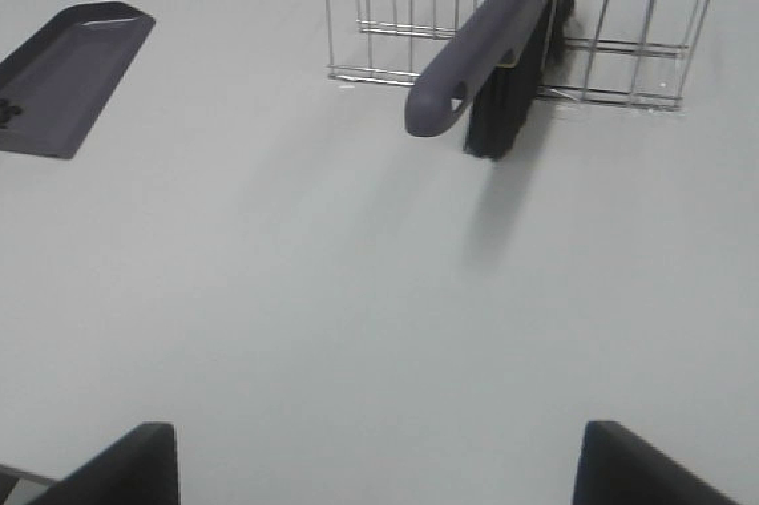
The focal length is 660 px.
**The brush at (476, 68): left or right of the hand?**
right

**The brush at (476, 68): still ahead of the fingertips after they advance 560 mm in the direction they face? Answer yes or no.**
no

